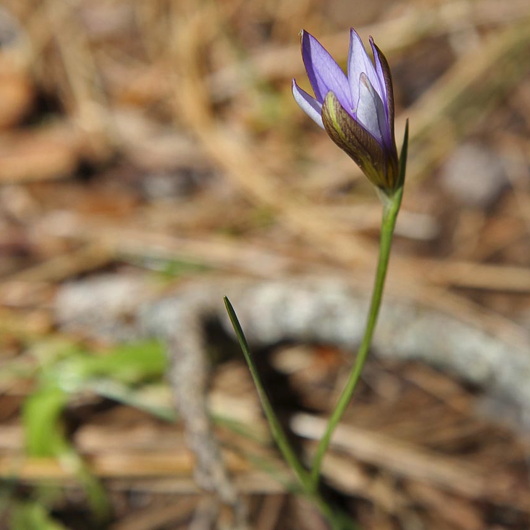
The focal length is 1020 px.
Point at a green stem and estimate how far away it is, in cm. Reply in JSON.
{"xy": [374, 308], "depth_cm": 13.3}
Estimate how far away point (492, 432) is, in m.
0.195
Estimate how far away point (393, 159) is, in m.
0.132
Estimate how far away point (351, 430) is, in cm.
18.8
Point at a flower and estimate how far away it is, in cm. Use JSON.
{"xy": [353, 106], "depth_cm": 13.0}
